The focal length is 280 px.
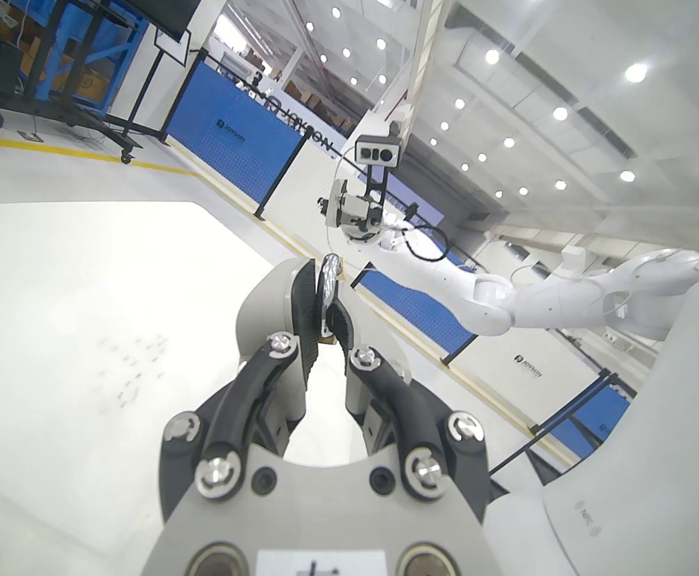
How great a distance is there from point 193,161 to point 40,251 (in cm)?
357.2

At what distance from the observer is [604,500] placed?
0.293m

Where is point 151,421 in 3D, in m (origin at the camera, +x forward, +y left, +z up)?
(0.257, 0.194, -0.132)

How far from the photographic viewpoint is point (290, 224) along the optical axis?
3302 mm

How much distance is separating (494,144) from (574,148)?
1.417 meters

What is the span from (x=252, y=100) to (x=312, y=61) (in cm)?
414.0

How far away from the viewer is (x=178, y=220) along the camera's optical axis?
586mm

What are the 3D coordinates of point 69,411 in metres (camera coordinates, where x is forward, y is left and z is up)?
(0.212, 0.240, -0.106)

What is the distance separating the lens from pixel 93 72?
2.037 meters

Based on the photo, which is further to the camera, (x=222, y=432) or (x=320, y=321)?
(x=320, y=321)

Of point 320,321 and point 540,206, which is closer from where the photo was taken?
point 320,321

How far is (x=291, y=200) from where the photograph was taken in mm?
3196

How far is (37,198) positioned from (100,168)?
0.748 meters

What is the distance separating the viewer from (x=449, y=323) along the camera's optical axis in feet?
11.287

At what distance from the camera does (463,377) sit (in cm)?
357.0

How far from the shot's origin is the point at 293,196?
10.422ft

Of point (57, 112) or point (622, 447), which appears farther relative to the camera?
point (57, 112)

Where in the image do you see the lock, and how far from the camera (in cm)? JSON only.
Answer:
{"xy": [329, 274], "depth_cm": 12.7}
